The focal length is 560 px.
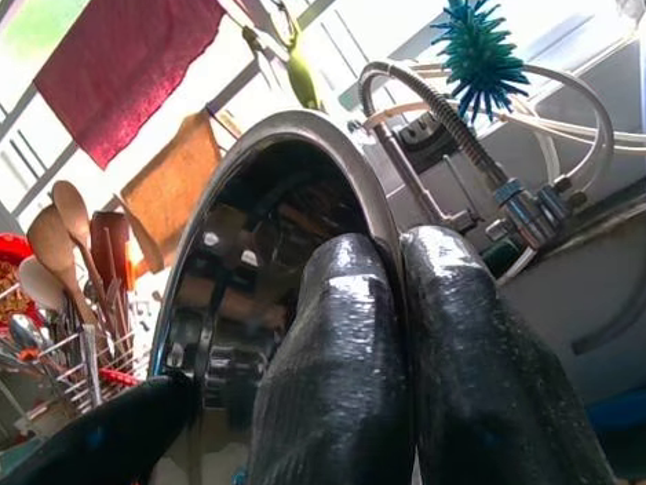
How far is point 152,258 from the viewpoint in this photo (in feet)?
2.708

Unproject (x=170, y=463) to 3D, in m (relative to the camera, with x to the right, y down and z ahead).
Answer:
(-0.057, 0.082, 0.203)

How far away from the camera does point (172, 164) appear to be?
2.572 feet

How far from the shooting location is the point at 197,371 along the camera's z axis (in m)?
0.210

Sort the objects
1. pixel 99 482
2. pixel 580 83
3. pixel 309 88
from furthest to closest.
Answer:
pixel 309 88
pixel 580 83
pixel 99 482

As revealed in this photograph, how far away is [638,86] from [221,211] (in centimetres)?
45.8

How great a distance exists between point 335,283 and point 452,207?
518 mm

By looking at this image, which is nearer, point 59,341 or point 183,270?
point 183,270

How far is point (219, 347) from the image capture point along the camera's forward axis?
0.683 ft

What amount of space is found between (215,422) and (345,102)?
0.452 metres

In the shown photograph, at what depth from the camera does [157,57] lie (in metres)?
0.706

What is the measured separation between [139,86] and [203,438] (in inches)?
24.72

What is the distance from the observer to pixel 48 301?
72.8 cm

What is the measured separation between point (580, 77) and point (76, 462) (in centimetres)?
53.5

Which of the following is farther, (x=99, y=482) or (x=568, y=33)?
(x=568, y=33)

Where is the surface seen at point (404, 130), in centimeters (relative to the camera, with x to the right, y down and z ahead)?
(8.7, -12.1, 58.7)

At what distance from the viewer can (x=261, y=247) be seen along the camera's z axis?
192 millimetres

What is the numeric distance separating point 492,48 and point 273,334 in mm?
280

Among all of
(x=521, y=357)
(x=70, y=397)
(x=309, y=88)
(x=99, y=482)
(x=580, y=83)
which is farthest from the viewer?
(x=70, y=397)

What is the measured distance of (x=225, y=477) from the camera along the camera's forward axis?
197mm

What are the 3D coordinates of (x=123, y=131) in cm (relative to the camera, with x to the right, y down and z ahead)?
(-27.4, -15.2, 77.4)

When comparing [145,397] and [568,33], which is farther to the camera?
[568,33]

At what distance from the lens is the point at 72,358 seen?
2.335ft
